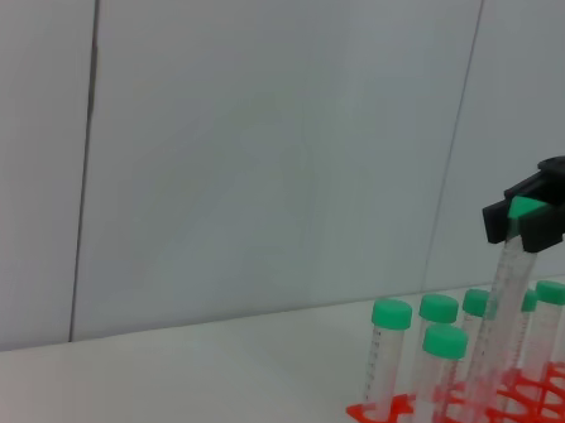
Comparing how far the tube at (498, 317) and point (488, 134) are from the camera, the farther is point (488, 134).
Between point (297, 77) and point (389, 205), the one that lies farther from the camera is point (389, 205).
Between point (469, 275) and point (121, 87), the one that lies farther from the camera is point (469, 275).
